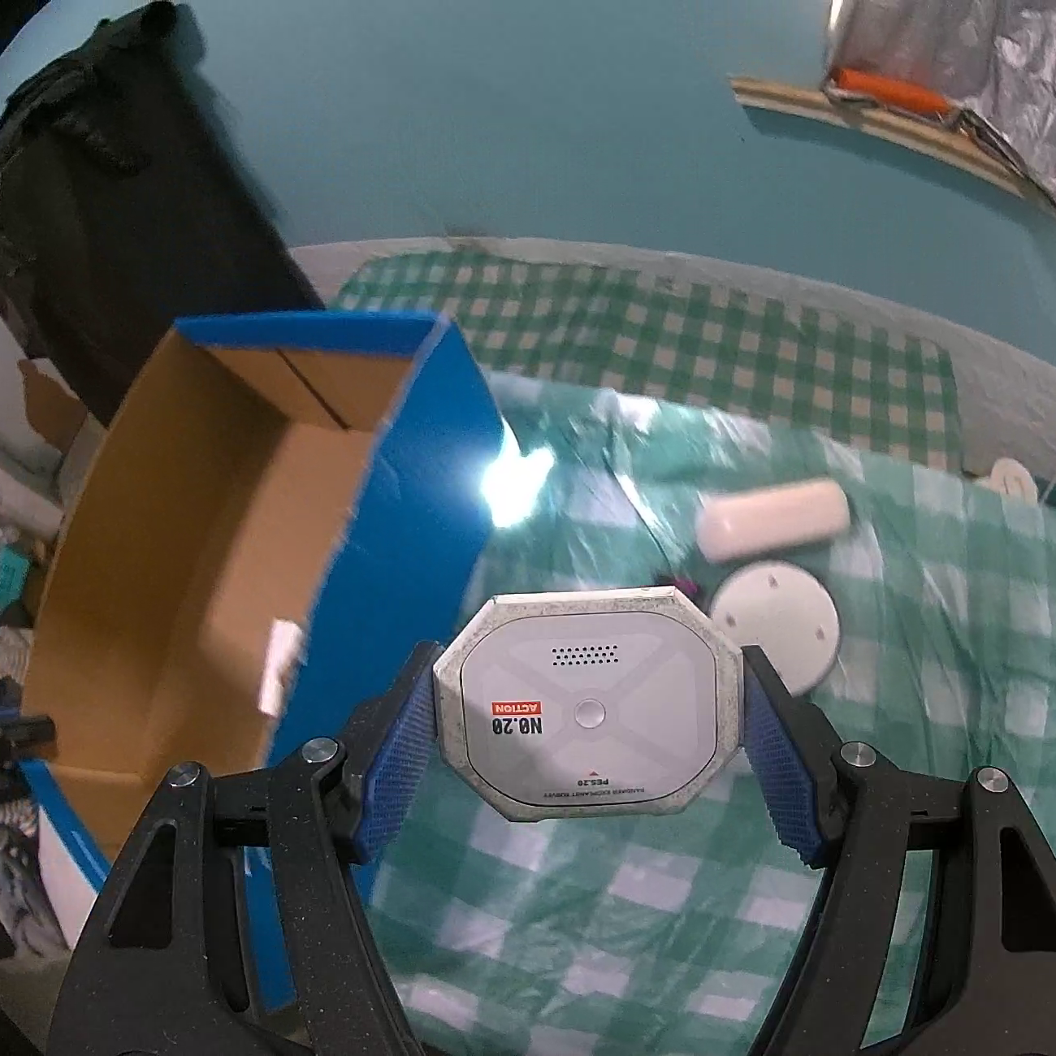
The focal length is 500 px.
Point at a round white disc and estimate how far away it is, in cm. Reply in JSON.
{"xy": [775, 621], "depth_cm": 19.5}
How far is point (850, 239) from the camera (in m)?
0.56
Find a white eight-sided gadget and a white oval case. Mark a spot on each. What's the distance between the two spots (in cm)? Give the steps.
White eight-sided gadget: pixel (586, 708), depth: about 9.9 cm
White oval case: pixel (771, 519), depth: about 20.5 cm
Difference in the image plane: about 8.9 cm
Depth difference = 20.5 - 9.9 = 10.6 cm
Straight-line distance = sqrt(difference in the image plane^2 + depth difference^2) = sqrt(8.9^2 + 10.6^2) = 13.8 cm
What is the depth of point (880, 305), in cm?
63.3
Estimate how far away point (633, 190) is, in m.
0.62
